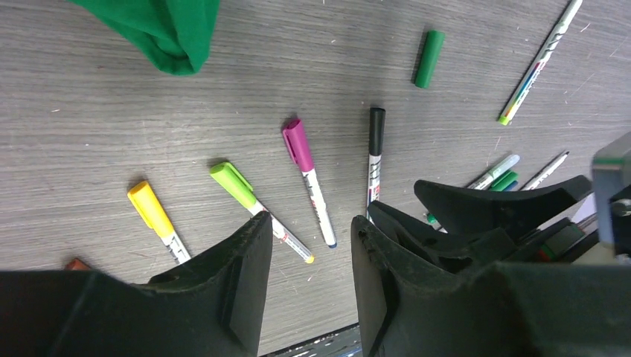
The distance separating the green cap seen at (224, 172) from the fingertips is 0.088 m.
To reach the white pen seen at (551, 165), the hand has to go right.
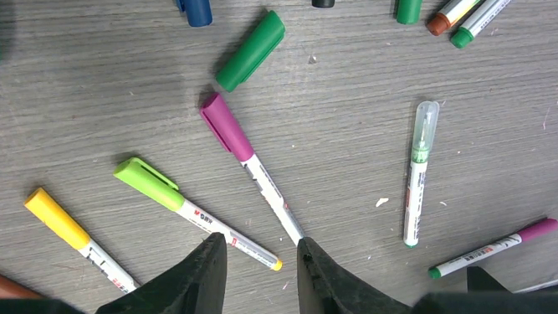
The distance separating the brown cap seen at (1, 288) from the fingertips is 0.172 m.
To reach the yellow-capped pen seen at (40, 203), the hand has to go left.
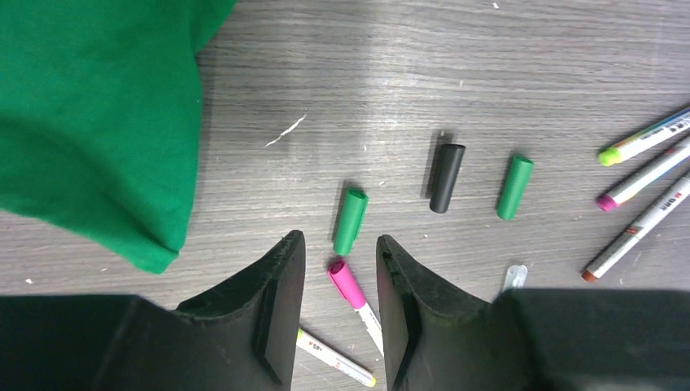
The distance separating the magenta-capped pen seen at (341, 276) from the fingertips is 0.073 m.
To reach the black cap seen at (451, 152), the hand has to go right.
